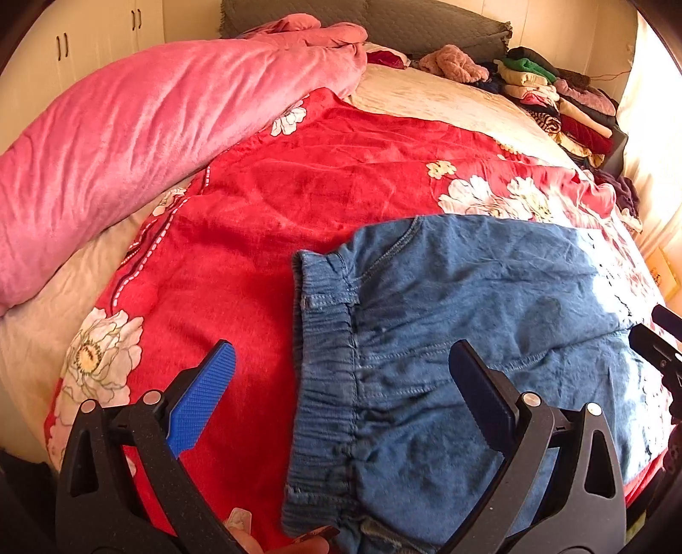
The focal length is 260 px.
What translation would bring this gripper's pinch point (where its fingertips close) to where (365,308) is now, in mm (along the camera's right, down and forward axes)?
(18, -9, 56)

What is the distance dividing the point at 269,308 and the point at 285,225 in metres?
0.084

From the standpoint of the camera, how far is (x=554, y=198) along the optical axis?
0.344 metres

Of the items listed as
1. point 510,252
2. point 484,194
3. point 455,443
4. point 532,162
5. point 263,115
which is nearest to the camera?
point 455,443

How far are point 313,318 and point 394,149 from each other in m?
0.290

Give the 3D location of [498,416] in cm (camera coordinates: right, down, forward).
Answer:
(5.1, 4.6, 6.4)

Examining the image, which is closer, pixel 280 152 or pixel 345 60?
pixel 280 152

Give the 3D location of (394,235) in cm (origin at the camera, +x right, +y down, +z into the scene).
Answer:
(4.7, -3.3, 22.7)

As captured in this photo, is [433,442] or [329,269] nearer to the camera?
[433,442]

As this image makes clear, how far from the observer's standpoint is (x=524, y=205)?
30.5cm

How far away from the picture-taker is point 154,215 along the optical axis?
9.41 inches

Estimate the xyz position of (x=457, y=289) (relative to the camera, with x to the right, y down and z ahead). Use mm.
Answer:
(94, 14, 197)

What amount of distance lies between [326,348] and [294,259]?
73 mm

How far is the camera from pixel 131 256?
8.46 inches

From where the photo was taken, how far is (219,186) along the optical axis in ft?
0.869

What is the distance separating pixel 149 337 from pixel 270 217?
15.5 cm

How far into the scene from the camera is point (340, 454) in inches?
4.69

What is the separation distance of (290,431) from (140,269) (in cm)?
21.1

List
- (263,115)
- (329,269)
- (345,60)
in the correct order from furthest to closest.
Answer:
(345,60), (263,115), (329,269)

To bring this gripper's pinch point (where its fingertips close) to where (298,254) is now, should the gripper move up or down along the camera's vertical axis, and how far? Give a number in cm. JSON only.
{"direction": "up", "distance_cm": 4.9}

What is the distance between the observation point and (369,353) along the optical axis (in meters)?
0.162

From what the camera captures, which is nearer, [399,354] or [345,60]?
[399,354]

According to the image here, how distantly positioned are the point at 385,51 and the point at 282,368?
5.616 feet

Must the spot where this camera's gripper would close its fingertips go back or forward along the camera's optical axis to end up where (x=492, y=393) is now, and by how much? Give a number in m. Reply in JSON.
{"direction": "back", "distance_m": 0.060}

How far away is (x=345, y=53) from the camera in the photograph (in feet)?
2.430

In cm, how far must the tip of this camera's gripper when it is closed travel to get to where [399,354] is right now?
5.4

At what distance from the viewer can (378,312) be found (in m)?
0.182
